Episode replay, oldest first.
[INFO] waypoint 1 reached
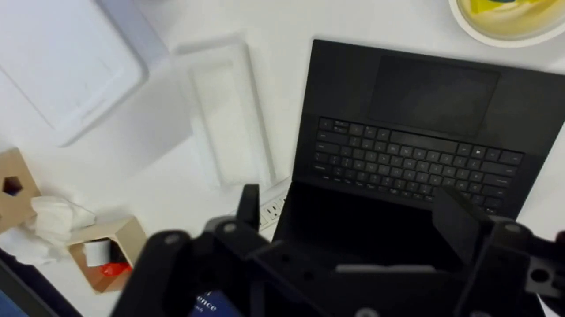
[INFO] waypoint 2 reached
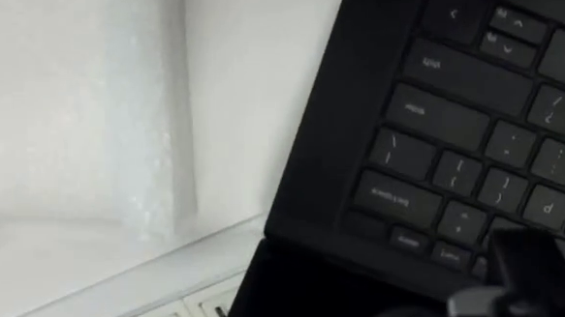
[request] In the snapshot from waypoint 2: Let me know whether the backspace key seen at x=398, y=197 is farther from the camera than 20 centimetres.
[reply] Yes
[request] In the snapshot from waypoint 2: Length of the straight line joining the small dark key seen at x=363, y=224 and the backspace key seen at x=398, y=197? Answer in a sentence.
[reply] distance from the small dark key seen at x=363, y=224 to the backspace key seen at x=398, y=197 is roughly 1.8 centimetres
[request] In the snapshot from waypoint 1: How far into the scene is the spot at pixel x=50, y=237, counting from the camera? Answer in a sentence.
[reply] The camera is separated from the spot at pixel x=50, y=237 by 69.5 centimetres.
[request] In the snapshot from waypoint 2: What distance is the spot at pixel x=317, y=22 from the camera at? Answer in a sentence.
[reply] From the look of it, the spot at pixel x=317, y=22 is 26.7 centimetres from the camera.
